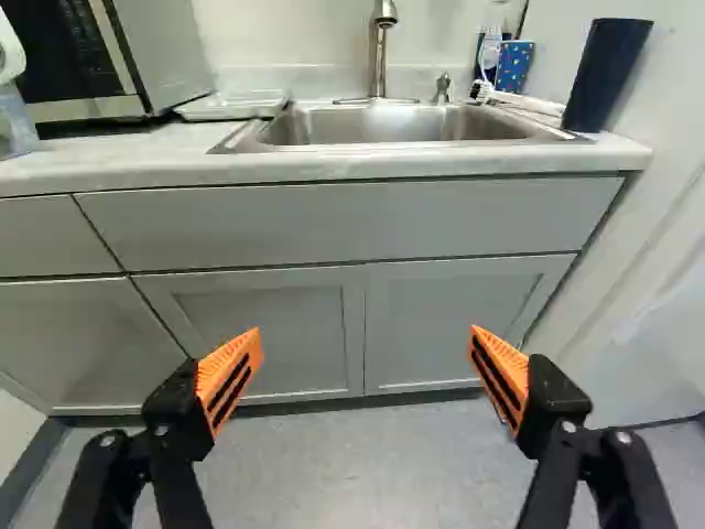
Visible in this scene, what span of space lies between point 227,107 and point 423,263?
0.567m

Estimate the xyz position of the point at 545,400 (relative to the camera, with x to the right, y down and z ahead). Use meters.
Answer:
(0.074, 0.051, 0.105)

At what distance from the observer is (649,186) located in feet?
1.460

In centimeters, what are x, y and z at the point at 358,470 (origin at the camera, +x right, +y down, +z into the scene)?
(-1.3, 55.9, 74.4)

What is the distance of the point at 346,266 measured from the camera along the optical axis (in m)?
0.522

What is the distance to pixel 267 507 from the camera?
0.677 metres

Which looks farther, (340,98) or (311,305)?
(340,98)

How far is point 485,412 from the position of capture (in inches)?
34.18

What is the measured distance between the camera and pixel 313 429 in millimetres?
827

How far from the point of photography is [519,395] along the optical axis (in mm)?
119

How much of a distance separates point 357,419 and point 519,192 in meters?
0.788

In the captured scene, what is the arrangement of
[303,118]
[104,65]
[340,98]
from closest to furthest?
[104,65]
[303,118]
[340,98]

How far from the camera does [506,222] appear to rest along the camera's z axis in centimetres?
49.4

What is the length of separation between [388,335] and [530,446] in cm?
58.5

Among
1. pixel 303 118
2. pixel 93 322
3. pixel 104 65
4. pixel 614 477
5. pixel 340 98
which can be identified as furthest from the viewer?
pixel 340 98

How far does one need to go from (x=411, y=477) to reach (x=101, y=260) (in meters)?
0.894

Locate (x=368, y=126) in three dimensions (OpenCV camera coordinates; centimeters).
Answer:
(1.5, -43.5, 76.1)

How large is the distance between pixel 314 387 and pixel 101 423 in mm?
716

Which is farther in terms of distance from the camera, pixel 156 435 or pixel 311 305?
pixel 311 305

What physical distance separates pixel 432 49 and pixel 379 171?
675 millimetres

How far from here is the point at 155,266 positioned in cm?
48.0

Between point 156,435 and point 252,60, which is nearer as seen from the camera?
point 156,435

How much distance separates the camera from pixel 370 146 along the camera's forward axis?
1.390 ft
